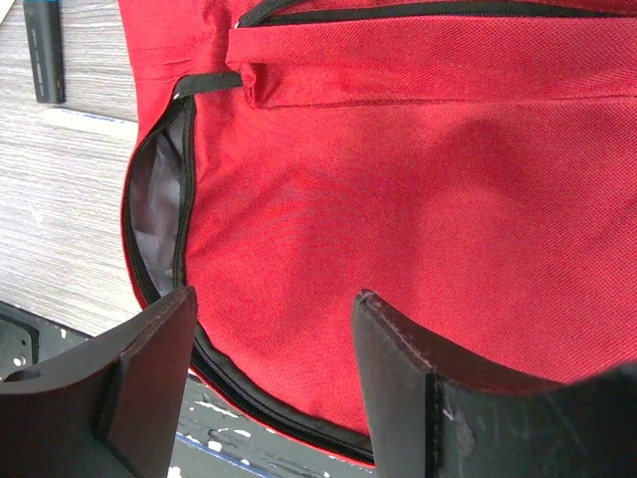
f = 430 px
The spot at (489, 296) appears at a camera distance of 211mm.
distance from the spot at (489, 296) to the spot at (392, 290) is roughly 46mm
Out of the spot at (398, 280) and the spot at (83, 37), the one further from the camera is the spot at (83, 37).
In terms of distance to the camera, between the spot at (178, 444) and the spot at (392, 290) the larger belongs to the spot at (178, 444).
Along the camera's viewing axis, the spot at (318, 417) is 207mm out.
The segment joining the spot at (98, 93) and the spot at (178, 444) has a length of 298mm.
The real-world distance between the spot at (398, 280) and the spot at (83, 37) is approximately 290mm.
The spot at (98, 93) lies at roughly 315mm from the camera.
